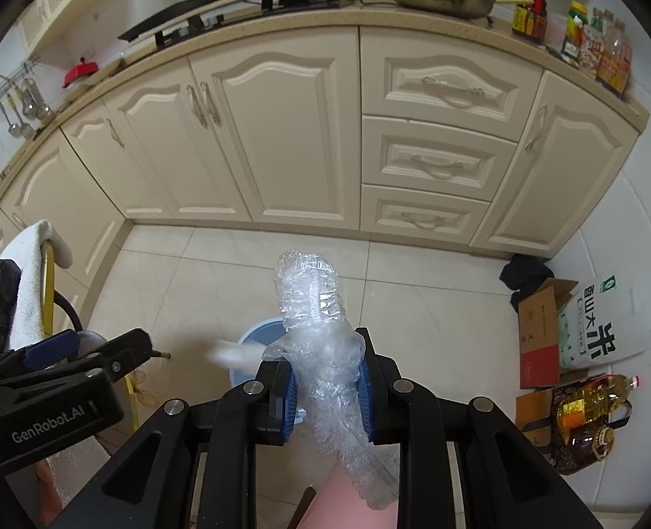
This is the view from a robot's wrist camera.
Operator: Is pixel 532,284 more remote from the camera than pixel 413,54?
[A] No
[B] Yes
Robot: [B]
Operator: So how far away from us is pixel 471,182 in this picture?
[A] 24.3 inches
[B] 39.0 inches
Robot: [A]
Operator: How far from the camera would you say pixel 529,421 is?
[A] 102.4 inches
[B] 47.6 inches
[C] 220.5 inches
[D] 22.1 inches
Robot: [D]
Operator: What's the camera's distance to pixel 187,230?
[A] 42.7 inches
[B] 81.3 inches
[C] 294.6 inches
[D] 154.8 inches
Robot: [A]
